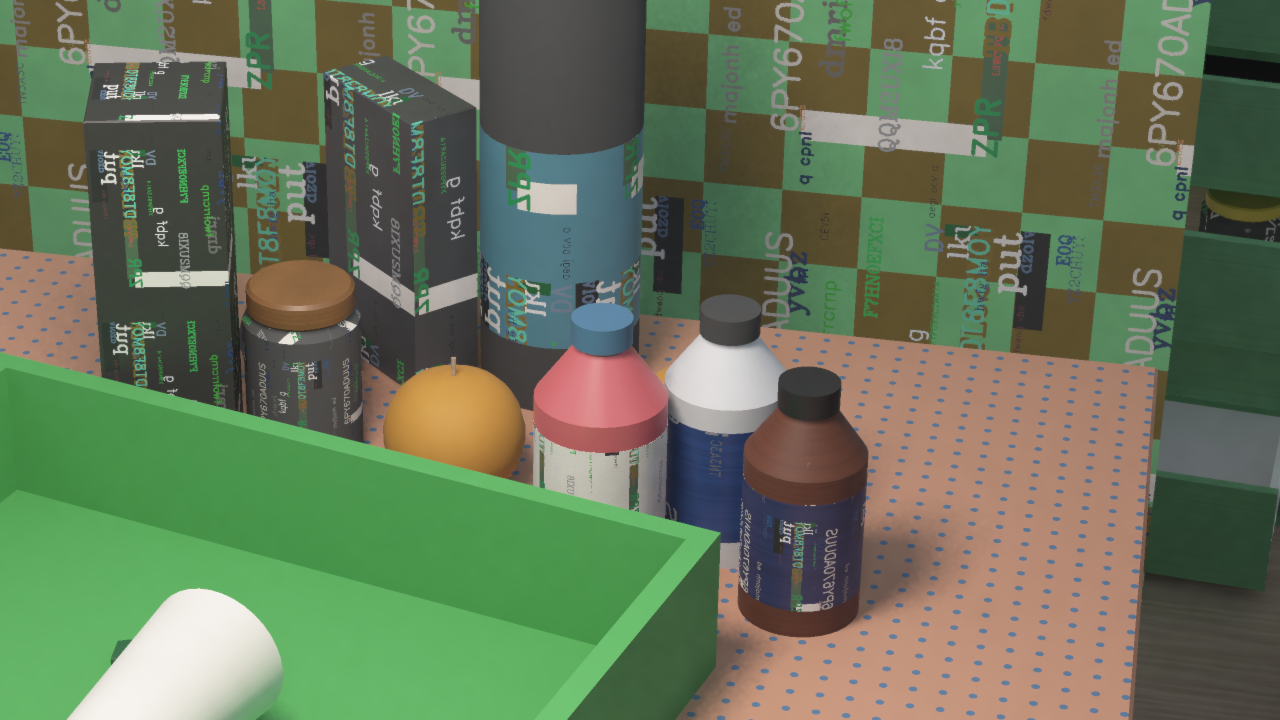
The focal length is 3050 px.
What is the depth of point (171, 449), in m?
1.521
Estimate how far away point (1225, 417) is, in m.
3.281
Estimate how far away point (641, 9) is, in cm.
158.5
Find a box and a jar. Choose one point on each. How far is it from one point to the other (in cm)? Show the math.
Box: pixel (404, 213), depth ≈ 163.3 cm
Jar: pixel (304, 348), depth ≈ 155.7 cm
Gap in the image plane ≈ 8.5 cm
Depth gap = 163.3 - 155.7 = 7.6 cm
Distance = √(gap in the image plane² + depth gap²) = √(8.5² + 7.6²) = 11.4 cm
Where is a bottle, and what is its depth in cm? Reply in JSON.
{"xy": [717, 417], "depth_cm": 149.0}
